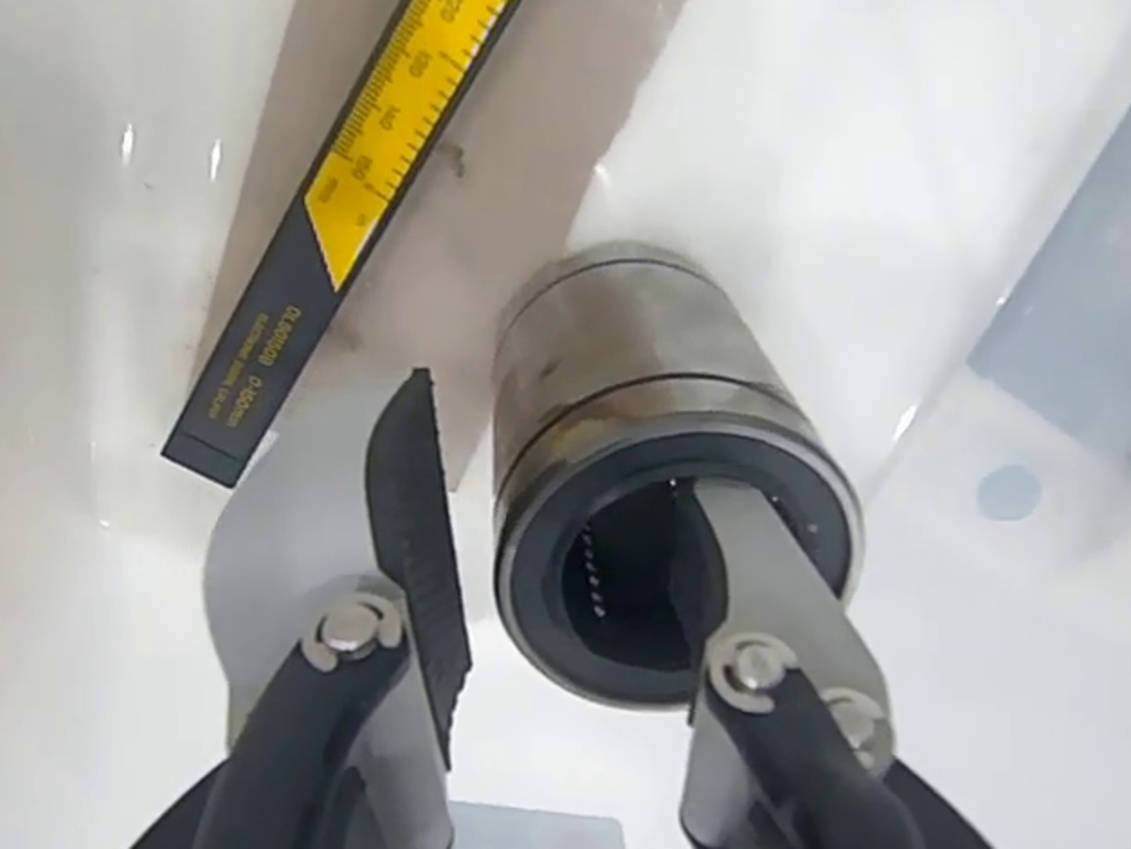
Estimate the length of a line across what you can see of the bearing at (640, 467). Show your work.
Physical span ≈ 5.0 cm
Edge pixels: (492, 566), (779, 376)
Span in pixels = sqrt((779 - 492)^2 + (566 - 376)^2) = 344 px
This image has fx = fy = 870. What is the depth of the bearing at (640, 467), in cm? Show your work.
Distance = focal length * physical span / span in pixels = 870 * 5.0 / 344 = 12.6 cm
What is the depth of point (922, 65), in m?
0.15
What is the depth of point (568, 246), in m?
0.17
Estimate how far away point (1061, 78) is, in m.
0.16
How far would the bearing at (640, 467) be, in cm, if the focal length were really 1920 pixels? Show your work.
Distance = focal length * physical span / span in pixels = 1920 * 5.0 / 344 = 27.9 cm
